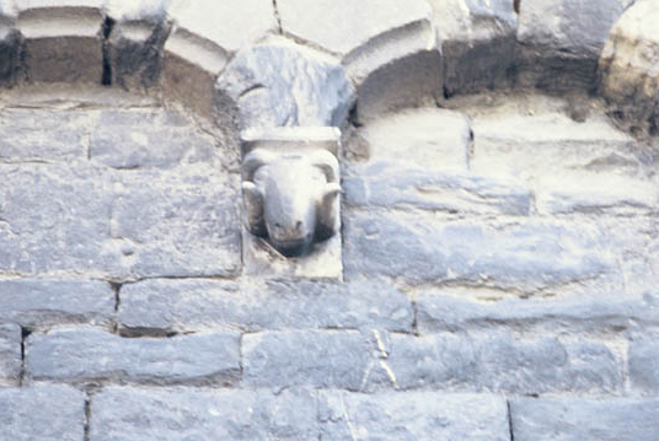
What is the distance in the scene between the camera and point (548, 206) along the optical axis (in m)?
10.2

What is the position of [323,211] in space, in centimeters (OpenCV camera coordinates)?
(-1, -2, 951)

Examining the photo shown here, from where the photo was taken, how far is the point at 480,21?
10545 millimetres

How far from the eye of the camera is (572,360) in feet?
31.4

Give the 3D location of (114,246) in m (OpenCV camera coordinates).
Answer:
(-0.55, 0.07, 9.94)

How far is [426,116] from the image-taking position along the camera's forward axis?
35.1ft

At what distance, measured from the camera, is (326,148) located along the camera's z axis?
9757mm

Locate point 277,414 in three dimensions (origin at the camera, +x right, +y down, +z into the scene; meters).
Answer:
(-0.13, 0.46, 9.28)

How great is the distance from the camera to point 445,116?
10.7 meters

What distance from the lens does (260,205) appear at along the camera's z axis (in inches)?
376

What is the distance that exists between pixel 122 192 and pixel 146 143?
0.28 meters

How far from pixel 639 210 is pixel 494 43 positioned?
2.23 feet

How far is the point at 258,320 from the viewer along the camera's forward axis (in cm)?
959

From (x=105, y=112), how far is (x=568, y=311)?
5.08 feet

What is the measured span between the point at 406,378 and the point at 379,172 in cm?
94

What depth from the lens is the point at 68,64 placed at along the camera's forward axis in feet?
34.9

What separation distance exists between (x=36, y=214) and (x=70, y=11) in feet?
2.34

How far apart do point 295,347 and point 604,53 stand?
5.12ft
